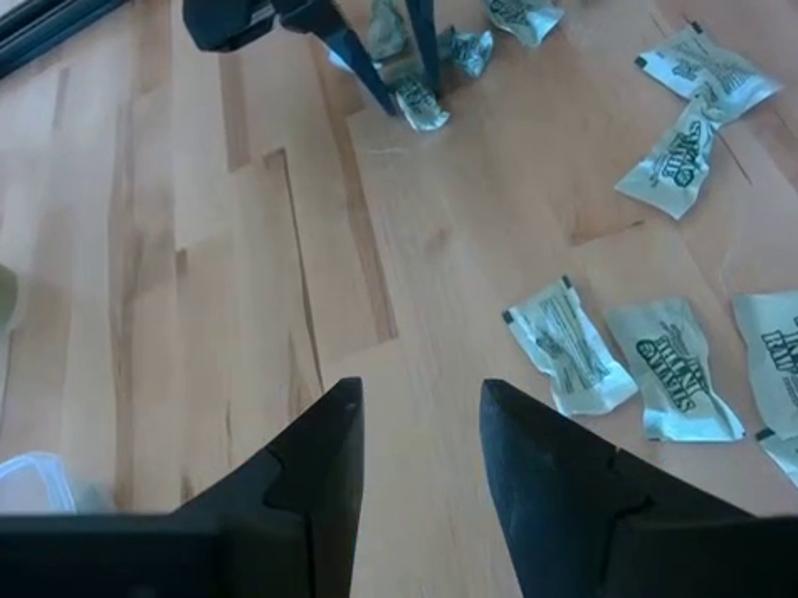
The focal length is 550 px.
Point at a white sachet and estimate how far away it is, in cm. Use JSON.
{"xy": [550, 326], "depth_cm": 23.4}
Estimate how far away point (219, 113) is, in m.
0.389
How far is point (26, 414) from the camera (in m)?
0.343
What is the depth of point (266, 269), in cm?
31.3
